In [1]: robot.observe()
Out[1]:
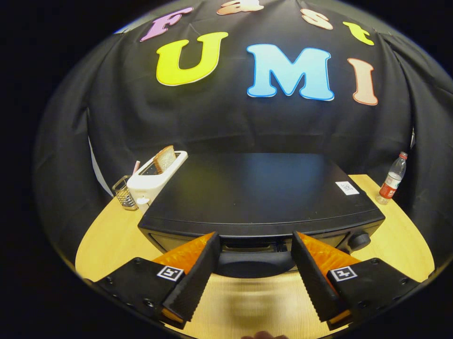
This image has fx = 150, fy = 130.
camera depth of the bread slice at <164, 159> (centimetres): 36.7
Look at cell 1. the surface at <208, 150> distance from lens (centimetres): 58.8
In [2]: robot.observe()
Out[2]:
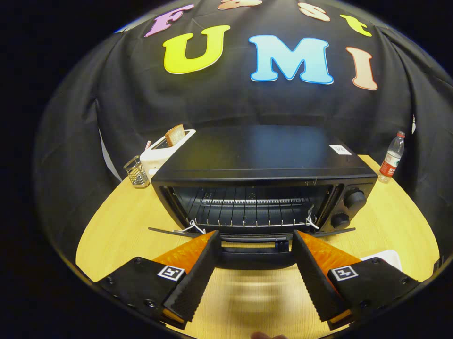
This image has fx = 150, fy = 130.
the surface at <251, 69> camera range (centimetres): 45.8
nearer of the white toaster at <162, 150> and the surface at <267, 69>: white toaster at <162, 150>
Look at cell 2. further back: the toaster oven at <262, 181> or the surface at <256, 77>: surface at <256, 77>
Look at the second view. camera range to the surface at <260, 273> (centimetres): 20.5
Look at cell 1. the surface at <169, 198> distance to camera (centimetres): 19.8
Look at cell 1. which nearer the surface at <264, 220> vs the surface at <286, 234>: surface at <286, 234>
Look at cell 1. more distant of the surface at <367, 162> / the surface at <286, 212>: surface at <367, 162>
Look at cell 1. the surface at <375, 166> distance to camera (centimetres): 51.6
